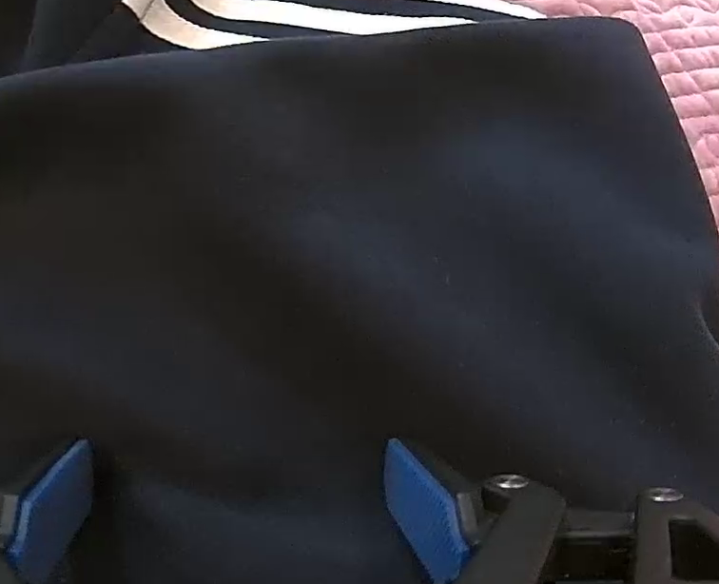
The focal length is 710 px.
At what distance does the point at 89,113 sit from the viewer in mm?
133

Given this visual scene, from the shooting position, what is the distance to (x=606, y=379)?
149 millimetres

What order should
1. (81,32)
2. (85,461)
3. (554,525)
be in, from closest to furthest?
1. (554,525)
2. (85,461)
3. (81,32)

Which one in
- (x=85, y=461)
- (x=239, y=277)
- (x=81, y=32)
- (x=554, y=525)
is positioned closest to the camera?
(x=554, y=525)

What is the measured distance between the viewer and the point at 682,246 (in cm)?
16.4

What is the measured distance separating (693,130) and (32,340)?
22.0 centimetres

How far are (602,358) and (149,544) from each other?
0.102 m

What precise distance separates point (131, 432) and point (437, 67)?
0.107 metres

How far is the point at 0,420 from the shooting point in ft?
0.396

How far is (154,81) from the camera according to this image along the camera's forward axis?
0.450 feet

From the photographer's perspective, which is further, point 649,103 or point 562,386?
point 649,103

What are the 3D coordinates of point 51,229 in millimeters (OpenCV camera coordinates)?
(-61, -13, 131)

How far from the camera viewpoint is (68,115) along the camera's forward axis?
0.132 m

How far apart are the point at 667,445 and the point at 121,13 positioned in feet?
0.568

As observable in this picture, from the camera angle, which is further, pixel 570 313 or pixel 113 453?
pixel 570 313

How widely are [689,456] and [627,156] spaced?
0.075 m

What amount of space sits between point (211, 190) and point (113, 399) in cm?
4.5

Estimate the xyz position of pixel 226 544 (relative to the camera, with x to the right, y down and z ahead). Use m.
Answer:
(-0.024, 0.049, 0.128)

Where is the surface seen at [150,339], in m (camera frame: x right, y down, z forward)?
(-0.040, 0.009, 0.132)

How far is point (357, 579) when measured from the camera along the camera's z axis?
0.422ft

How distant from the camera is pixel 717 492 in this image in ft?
0.467

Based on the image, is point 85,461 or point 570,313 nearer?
point 85,461

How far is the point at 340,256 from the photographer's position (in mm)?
140
